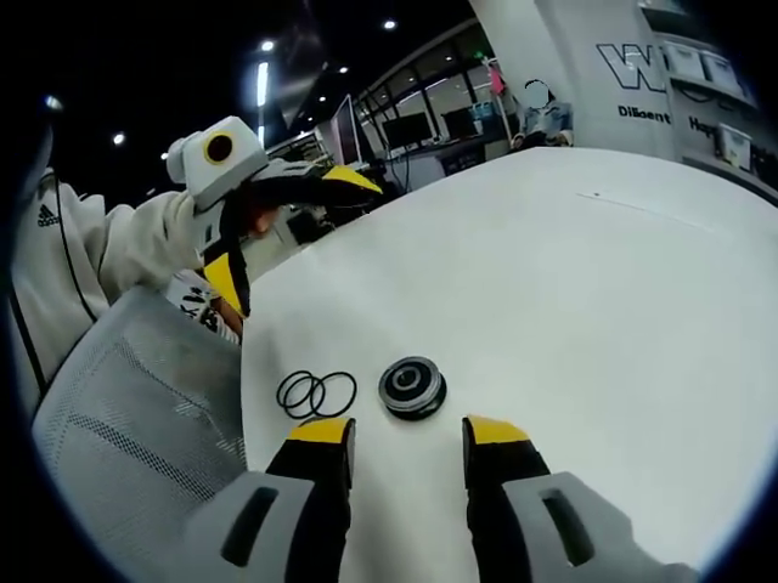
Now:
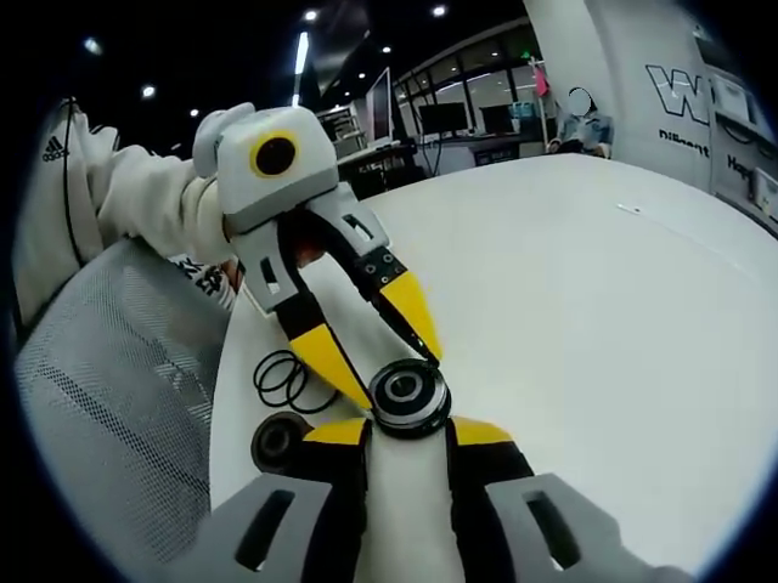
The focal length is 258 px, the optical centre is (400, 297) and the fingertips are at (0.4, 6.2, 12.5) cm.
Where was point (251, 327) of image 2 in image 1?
[264, 352]
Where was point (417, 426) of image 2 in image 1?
[418, 409]
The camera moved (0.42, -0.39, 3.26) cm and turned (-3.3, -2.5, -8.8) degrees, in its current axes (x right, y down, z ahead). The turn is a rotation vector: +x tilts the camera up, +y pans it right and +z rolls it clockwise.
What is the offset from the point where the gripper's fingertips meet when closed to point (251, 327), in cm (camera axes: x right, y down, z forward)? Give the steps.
In image 1: (264, 352)
Lens distortion: too large to triangulate
Estimated depth ≈ 24.4 cm
Right of the camera ≈ -16.2 cm
Down from the camera ≈ 3.3 cm
Offset = (right, down, depth) - fingertips = (-16.2, 3.3, 24.4) - (0.4, 6.2, 12.5) = (-16.6, -2.9, 11.9) cm
Between the fingers? no
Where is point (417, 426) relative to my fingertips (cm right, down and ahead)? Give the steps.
In image 1: (418, 409)
Lens distortion: too large to triangulate
Estimated depth ≈ 11.1 cm
Right of the camera ≈ 0.8 cm
Down from the camera ≈ 6.1 cm
Offset = (right, down, depth) - fingertips = (0.8, 6.1, 11.1) - (0.4, 6.2, 12.5) = (0.4, -0.1, -1.4) cm
Between the fingers? yes
